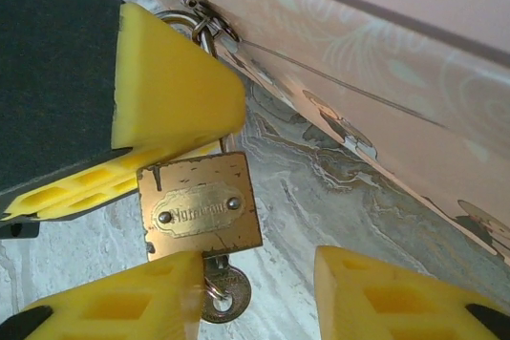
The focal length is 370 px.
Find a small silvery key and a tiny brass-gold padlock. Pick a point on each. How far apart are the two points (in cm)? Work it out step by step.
Small silvery key: pixel (224, 296), depth ≈ 9.2 cm
Tiny brass-gold padlock: pixel (201, 216), depth ≈ 9.4 cm
Difference in the image plane ≈ 2.1 cm
Depth difference = 9.4 - 9.2 = 0.2 cm
Straight-line distance = √(difference in the image plane² + depth difference²) = √(2.1² + 0.2²) = 2.1 cm
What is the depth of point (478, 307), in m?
0.063
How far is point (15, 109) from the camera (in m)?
0.076
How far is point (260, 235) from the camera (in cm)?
9.5
